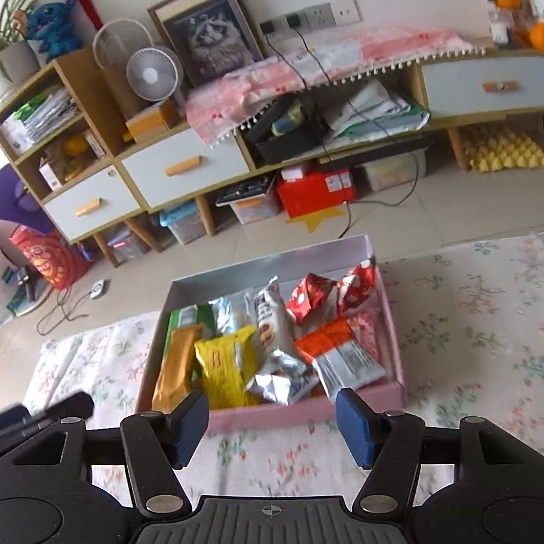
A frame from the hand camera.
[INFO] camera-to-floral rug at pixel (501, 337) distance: 28.5 cm.
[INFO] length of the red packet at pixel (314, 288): 5.0 cm.
